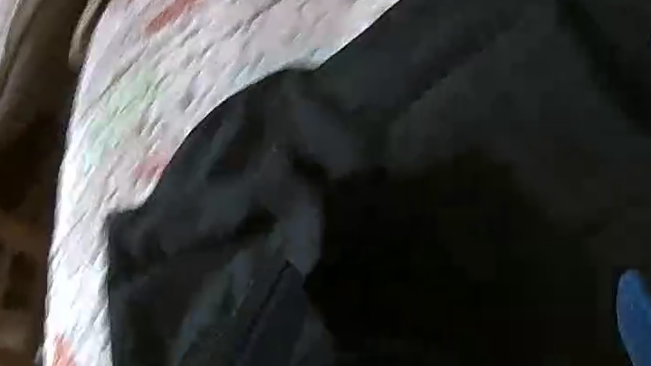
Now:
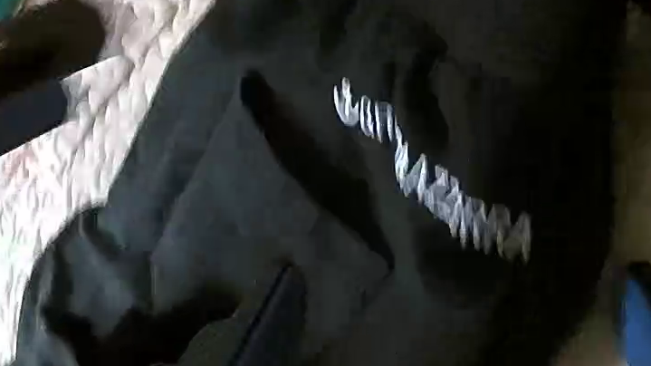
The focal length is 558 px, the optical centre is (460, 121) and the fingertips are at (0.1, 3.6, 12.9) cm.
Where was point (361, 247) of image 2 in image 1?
[649, 145]
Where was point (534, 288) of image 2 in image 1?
out of view
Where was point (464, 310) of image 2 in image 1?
out of view
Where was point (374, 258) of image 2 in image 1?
out of view
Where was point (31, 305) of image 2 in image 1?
[199, 147]
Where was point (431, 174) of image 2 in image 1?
out of view
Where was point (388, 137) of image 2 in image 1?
out of view
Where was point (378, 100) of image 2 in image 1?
out of view
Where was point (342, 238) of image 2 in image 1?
[632, 135]
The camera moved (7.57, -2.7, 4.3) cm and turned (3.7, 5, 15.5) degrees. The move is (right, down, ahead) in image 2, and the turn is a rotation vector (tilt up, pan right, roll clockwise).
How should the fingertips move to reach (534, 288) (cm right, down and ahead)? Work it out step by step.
Match in image 1: out of view, so can't triangulate
Depth ≈ 11.2 cm
Right of the camera ≈ 1.6 cm
Down from the camera ≈ 3.5 cm
From the fingertips = (right, down, depth) - fingertips = (1.6, 3.5, 11.2) - (0.1, 3.6, 12.9) = (1.5, -0.1, -1.7) cm
Is that point where the fingertips would close? yes
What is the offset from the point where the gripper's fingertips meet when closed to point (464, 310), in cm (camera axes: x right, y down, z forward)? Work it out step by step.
Match in image 1: out of view, so can't triangulate
Depth ≈ 11.1 cm
Right of the camera = (x - centre x) * depth / focal length = (464 - 460) * 11.1 / 558 = 0.1 cm
Down from the camera = (y - centre y) * depth / focal length = (310 - 121) * 11.1 / 558 = 3.8 cm
From the fingertips = (right, down, depth) - fingertips = (0.1, 3.8, 11.1) - (0.1, 3.6, 12.9) = (0.0, 0.2, -1.8) cm
Is that point where the fingertips would close? yes
